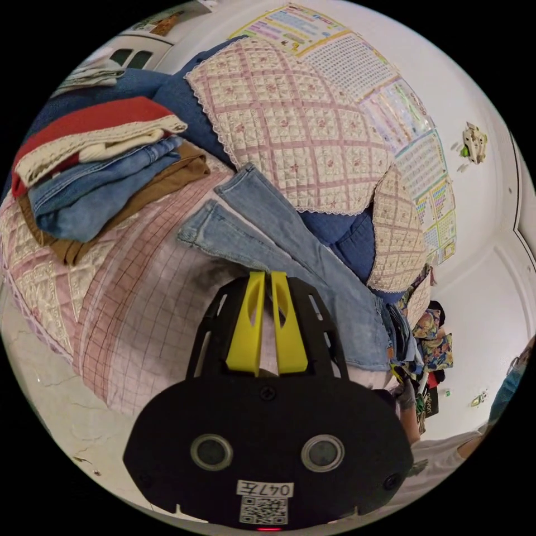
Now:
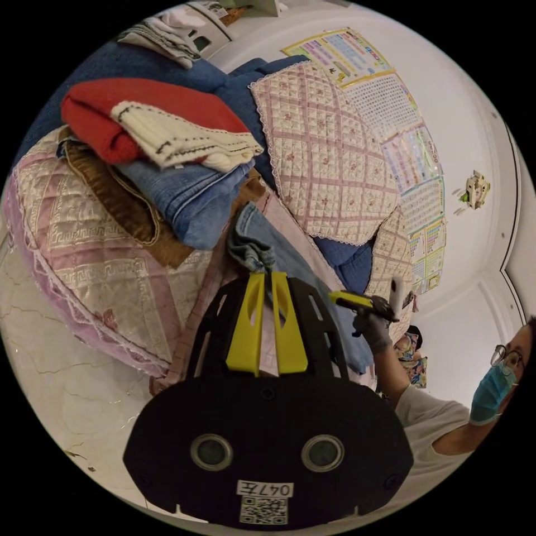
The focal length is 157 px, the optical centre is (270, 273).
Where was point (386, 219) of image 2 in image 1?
[381, 180]
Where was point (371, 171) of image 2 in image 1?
[346, 125]
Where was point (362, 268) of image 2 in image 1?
[364, 242]
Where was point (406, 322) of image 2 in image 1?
[425, 298]
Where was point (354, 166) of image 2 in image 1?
[322, 122]
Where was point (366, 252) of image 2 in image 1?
[365, 223]
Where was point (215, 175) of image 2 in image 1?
[96, 166]
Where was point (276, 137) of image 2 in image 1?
[219, 113]
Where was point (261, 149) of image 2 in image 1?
[184, 125]
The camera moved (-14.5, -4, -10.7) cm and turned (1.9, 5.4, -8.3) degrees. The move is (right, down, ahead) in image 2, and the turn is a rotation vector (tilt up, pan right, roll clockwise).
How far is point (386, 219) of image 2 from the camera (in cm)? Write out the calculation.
In image 1: (381, 180)
Lens distortion: too large to triangulate
Depth ≈ 78.3 cm
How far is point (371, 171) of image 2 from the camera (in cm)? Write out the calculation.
In image 1: (346, 125)
Lens distortion: too large to triangulate
Depth ≈ 58.2 cm
